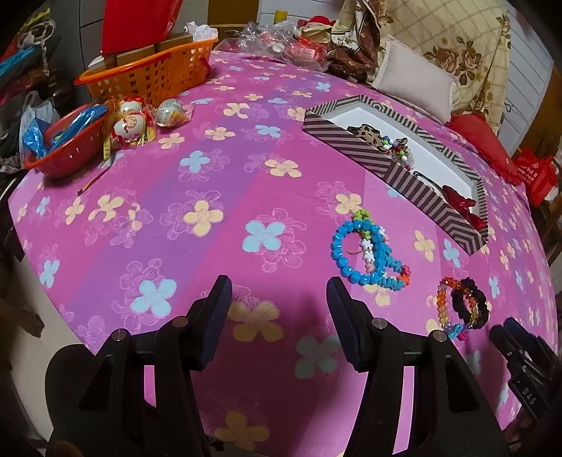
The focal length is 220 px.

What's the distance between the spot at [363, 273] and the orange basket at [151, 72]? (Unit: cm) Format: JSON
{"estimate_cm": 44.0}
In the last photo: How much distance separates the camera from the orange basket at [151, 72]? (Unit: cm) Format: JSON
{"estimate_cm": 25.4}
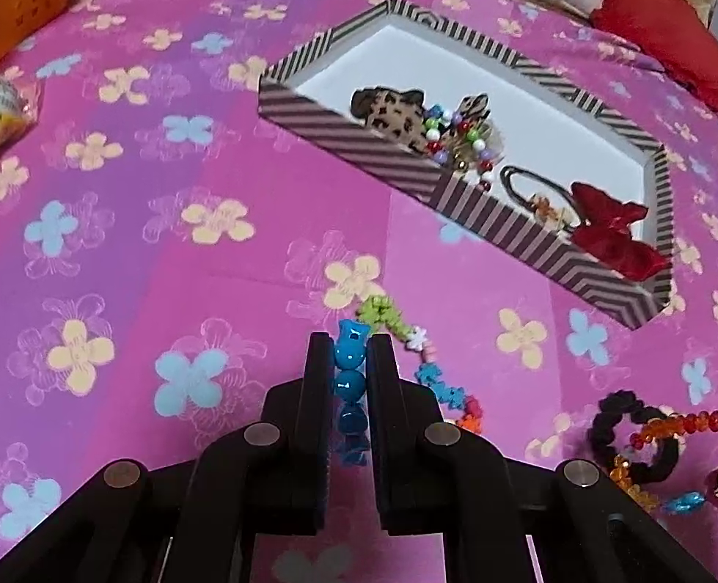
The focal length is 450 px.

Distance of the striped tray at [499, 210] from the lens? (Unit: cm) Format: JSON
{"estimate_cm": 26.8}
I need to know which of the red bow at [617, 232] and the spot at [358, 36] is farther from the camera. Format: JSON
{"estimate": "spot at [358, 36]"}
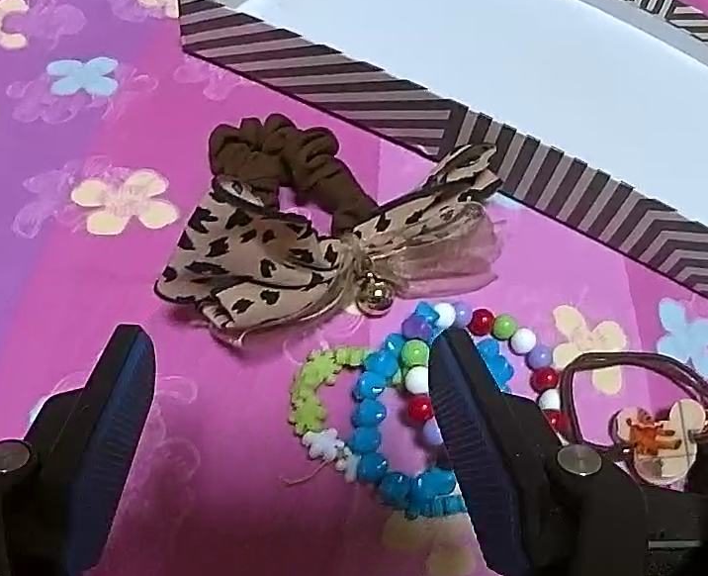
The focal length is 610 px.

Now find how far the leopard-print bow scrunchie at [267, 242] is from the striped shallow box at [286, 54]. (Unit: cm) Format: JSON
{"estimate_cm": 11.7}
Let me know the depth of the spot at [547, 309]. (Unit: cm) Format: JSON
{"estimate_cm": 23.9}
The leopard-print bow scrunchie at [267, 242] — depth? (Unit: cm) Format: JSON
{"estimate_cm": 18.8}
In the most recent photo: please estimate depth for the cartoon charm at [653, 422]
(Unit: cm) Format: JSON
{"estimate_cm": 20.5}
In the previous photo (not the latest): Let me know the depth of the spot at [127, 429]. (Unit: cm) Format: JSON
{"estimate_cm": 19.1}
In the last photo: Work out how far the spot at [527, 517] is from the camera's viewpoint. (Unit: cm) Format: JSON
{"estimate_cm": 7.7}
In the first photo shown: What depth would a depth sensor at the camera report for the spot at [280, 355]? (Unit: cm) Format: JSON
{"estimate_cm": 14.0}
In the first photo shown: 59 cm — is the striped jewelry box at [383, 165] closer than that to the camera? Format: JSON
{"estimate": true}
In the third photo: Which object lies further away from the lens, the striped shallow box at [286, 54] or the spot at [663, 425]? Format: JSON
{"estimate": "striped shallow box at [286, 54]"}
